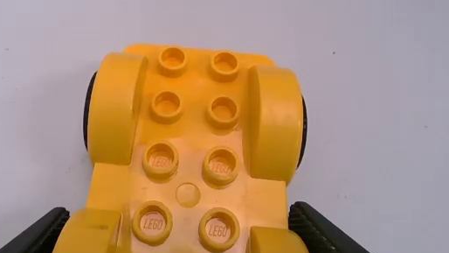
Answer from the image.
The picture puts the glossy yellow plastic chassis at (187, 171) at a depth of 8.6 cm.
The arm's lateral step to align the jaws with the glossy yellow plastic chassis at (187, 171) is 0.2 cm right.
